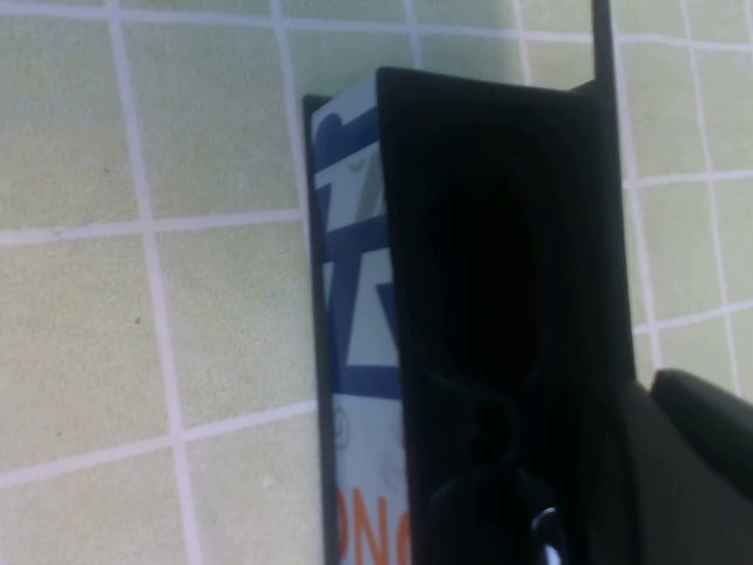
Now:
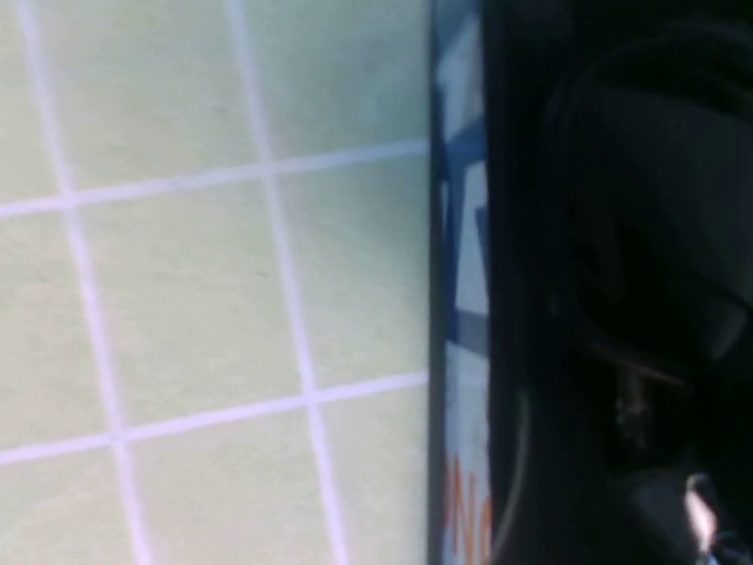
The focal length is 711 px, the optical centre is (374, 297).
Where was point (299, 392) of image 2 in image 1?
[166, 433]
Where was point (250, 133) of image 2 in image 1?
[132, 193]
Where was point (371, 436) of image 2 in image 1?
[231, 471]
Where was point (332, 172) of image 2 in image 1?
[206, 233]
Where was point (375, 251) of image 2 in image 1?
[242, 304]
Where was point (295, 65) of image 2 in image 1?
[178, 138]
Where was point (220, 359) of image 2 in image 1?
[92, 403]
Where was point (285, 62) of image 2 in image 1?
[168, 134]
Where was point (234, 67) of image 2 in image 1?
[121, 133]
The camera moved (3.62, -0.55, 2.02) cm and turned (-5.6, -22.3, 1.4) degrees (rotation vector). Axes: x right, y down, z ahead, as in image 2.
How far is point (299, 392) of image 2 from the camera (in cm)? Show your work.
Same point in image 1: (166, 433)
Lens distortion: small
Corrected for the turn = (166, 433) rotated by (5.6, 22.3, -1.4) degrees = (452, 359)
Shift in x = 452 - 299 = 153 px
Pixels from centre = 452 - 374 = 78 px
Depth = (focal length * move right - pixels from centre * move ahead) / shift = (711 * 3.62 - 78 * 2.02) / 153 = (2573.82 - 157.56) / 153 = 2416.26 / 153 = 15.8 cm
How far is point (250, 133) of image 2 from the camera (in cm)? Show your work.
Same point in image 1: (132, 193)
Lens distortion: small
Corrected for the turn = (132, 193) rotated by (5.6, 22.3, -1.4) degrees = (413, 130)
Shift in x = 413 - 250 = 163 px
Pixels from centre = 413 - 374 = 39 px
Depth = (focal length * move right - pixels from centre * move ahead) / shift = (711 * 3.62 - 39 * 2.02) / 163 = (2573.82 - 78.78) / 163 = 2495.04 / 163 = 15.3 cm
